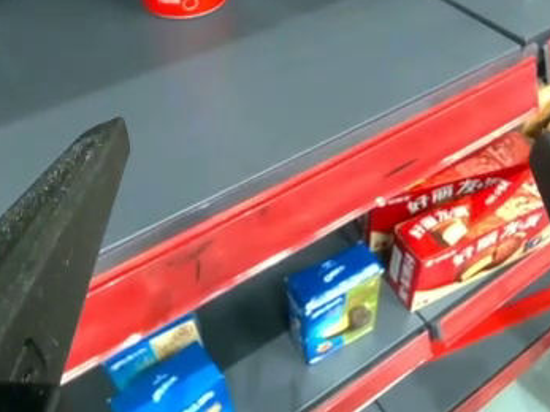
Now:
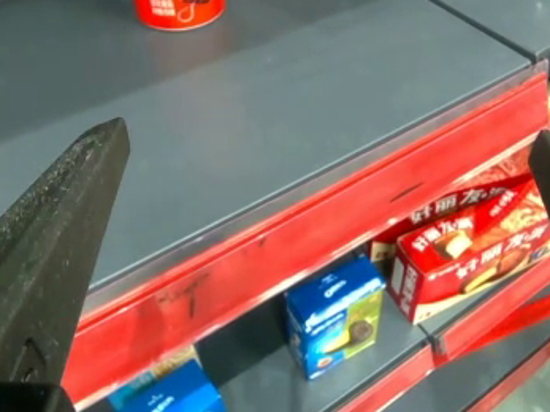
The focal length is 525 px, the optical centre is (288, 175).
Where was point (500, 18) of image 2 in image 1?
[491, 6]
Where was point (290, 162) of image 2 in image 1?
[290, 138]
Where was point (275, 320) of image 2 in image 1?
[276, 307]
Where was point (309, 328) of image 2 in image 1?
[309, 312]
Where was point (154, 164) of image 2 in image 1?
[161, 140]
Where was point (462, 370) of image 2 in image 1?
[460, 358]
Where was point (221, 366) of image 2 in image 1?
[222, 349]
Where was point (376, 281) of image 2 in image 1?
[374, 266]
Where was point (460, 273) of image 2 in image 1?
[456, 260]
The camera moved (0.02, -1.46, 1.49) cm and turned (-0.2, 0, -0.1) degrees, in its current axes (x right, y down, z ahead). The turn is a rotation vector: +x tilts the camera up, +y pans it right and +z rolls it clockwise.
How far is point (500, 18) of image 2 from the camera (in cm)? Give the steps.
In image 1: (491, 6)
Lens distortion: small
Without the rotation = (491, 6) rotated by (0.2, 0, 0.1) degrees = (492, 4)
Disparity in y = 4 − 18 = -14 px
Pixels from centre = 4 − 175 = -171 px
Depth = (focal length × move down − pixels from centre × move ahead) / disparity = (525 × (-1.46) − (-171) × 1.49) / (-14) = (-766.5 − (-254.79)) / (-14) = -511.71 / (-14) = 36.6 cm
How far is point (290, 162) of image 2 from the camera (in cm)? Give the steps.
In image 1: (290, 138)
Lens distortion: small
Without the rotation = (290, 138) rotated by (0.2, 0, 0.1) degrees = (290, 136)
Disparity in y = 136 − 162 = -26 px
Pixels from centre = 136 − 175 = -39 px
Depth = (focal length × move down − pixels from centre × move ahead) / disparity = (525 × (-1.46) − (-39) × 1.49) / (-26) = (-766.5 − (-58.11)) / (-26) = -708.39 / (-26) = 27.2 cm
